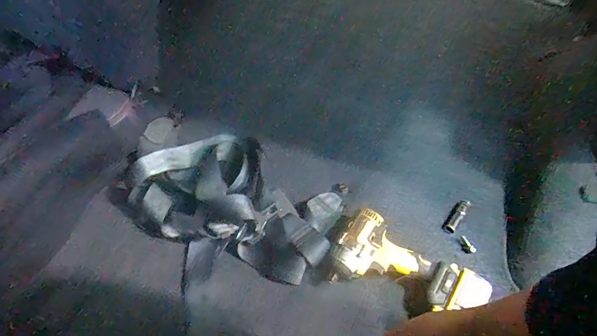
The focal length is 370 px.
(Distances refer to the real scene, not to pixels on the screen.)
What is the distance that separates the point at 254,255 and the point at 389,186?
1.016 feet

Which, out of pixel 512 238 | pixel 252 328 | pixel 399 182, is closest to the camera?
pixel 252 328

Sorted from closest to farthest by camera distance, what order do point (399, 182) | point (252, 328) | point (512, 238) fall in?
1. point (252, 328)
2. point (512, 238)
3. point (399, 182)

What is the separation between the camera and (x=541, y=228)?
2.083ft

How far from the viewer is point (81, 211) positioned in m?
0.606

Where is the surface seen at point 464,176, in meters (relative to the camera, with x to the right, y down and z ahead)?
(0.345, 0.017, 0.772)

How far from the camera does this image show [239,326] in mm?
577

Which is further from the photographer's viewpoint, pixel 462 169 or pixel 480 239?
pixel 462 169

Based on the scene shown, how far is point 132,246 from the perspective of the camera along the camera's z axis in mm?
627

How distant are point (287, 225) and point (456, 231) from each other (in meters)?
0.325

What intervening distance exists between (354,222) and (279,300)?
7.11 inches

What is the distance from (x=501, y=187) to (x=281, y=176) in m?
0.437

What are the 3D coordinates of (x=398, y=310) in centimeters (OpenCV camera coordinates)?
(16.4, 23.4, 61.1)

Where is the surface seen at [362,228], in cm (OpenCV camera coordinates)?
(10.8, 10.2, 63.1)

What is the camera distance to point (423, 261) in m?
0.616

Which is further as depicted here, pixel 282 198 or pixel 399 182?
pixel 399 182

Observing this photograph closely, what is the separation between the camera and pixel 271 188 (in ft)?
2.301

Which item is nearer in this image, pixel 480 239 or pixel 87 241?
pixel 87 241

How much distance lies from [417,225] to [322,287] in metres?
0.228

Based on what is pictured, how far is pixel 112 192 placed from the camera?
0.644 m

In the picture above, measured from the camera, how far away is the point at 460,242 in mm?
693

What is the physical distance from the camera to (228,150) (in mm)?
730

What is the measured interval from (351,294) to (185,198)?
33.3 centimetres
